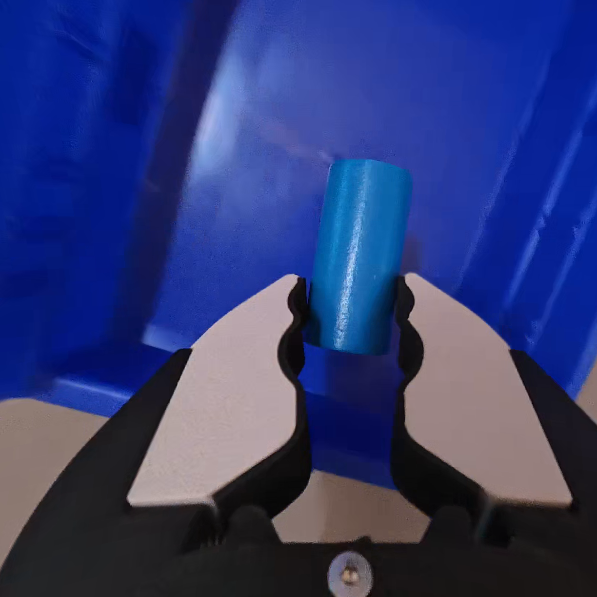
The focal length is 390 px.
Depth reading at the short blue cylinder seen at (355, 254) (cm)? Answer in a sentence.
The distance between the camera and the short blue cylinder seen at (355, 254) comes out to 12.1 centimeters.
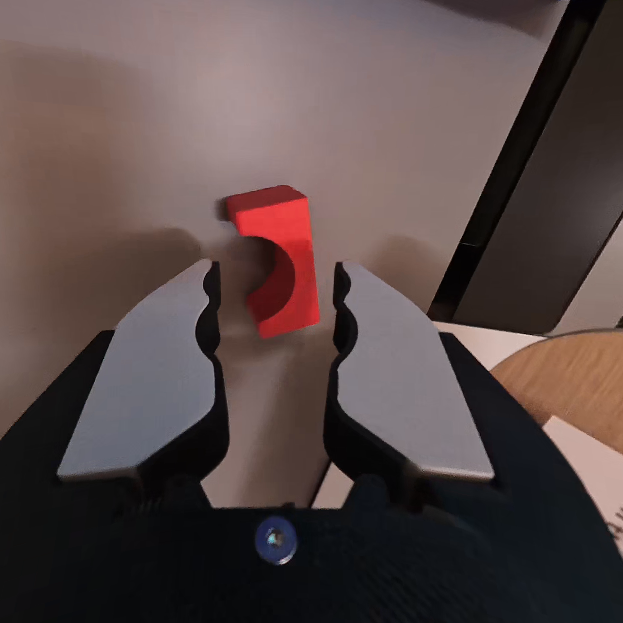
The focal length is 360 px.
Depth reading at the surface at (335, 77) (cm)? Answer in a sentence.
The distance between the camera and the surface at (335, 77) comes out to 15.2 centimeters.
